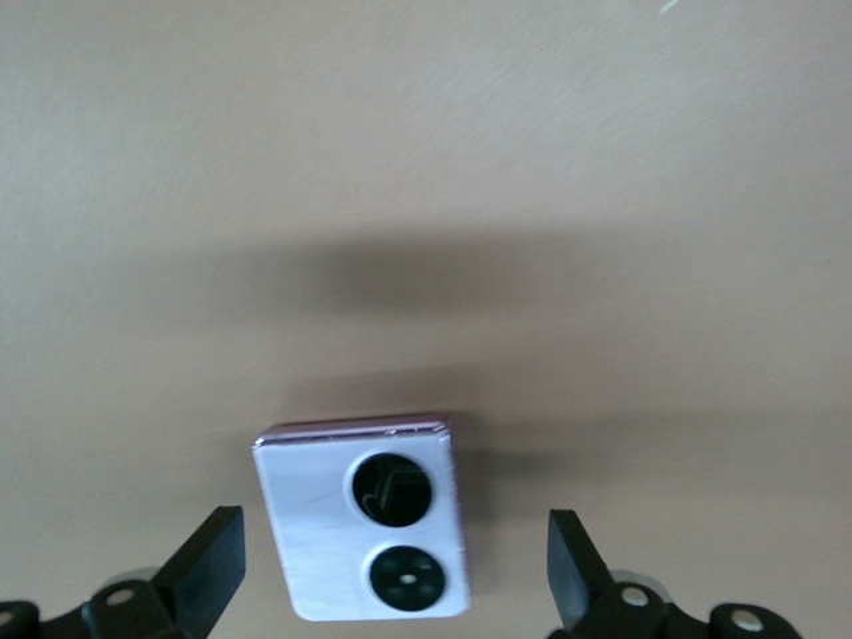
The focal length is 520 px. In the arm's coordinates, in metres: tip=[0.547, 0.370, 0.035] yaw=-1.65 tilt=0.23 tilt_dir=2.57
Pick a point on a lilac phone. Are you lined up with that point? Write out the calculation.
Lilac phone: pixel (364, 517)
Going straight down, the gripper lands at: (408, 480)
Gap right in the picture ≈ -0.017 m
Gap up in the picture ≈ -0.017 m
Picture right, in the arm's axes = (cos(yaw), sin(yaw)) = (cos(-1.65), sin(-1.65)) = (-0.079, -0.997)
Picture up, in the arm's axes = (-sin(yaw), cos(yaw)) = (0.997, -0.079)
Move = gap right × picture right + gap up × picture up = -0.017 × (-0.079, -0.997) + (-0.017) × (0.997, -0.079) = (-0.016, 0.018) m
New position = tip + move = (0.547, 0.370) + (-0.016, 0.018) = (0.531, 0.388) m
Distance to move = √((-0.016)² + 0.018²) = 0.024 m
Lined up (within 0.02 m)? 0.024 ≥ 0.02, so no
